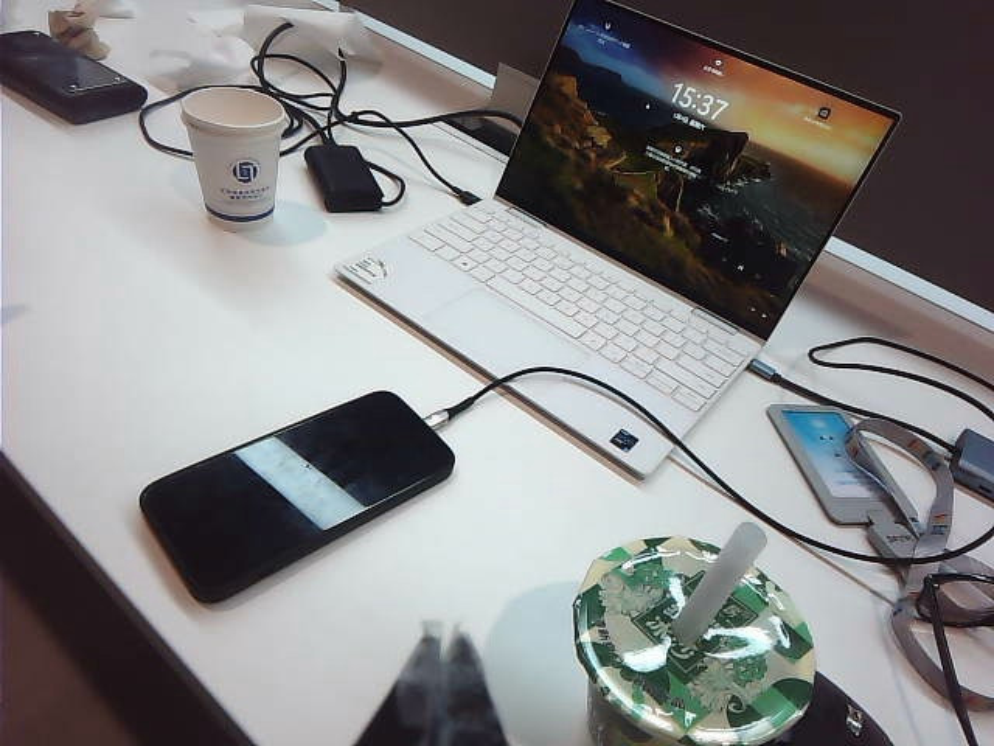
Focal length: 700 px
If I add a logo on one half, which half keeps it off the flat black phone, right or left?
right
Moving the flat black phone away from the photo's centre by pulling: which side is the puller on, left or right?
left
